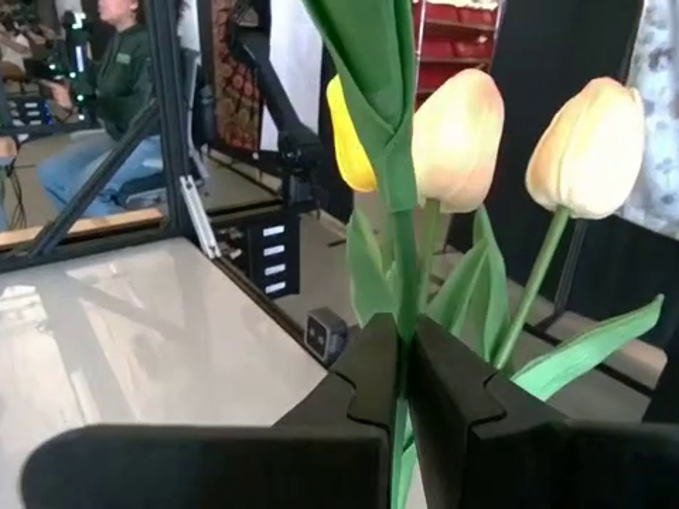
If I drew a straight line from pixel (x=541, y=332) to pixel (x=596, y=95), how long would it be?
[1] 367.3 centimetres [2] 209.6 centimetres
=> 2
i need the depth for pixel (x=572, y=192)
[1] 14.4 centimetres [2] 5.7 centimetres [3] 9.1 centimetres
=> 1
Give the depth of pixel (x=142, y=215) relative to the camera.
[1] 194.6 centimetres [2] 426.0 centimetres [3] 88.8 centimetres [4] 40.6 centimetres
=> 3
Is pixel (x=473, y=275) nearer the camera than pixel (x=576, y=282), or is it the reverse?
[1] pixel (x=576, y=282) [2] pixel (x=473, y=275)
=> 2
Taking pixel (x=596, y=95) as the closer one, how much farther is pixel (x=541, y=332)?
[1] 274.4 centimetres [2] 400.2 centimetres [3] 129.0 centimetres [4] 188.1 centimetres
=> 4
